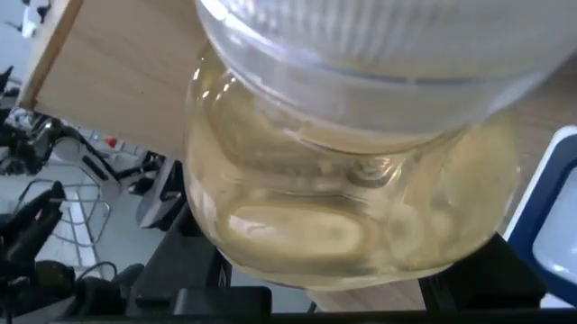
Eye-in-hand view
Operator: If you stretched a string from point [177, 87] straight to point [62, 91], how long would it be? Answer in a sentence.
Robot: In the real scene, point [177, 87] and point [62, 91] are separated by 185 mm, point to point.
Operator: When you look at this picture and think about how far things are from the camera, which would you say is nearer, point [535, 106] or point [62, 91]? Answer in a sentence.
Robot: From the camera's viewpoint, the closer of point [535, 106] and point [62, 91] is point [535, 106].
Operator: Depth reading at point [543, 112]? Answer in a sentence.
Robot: By my estimate, point [543, 112] is 213 mm from the camera.
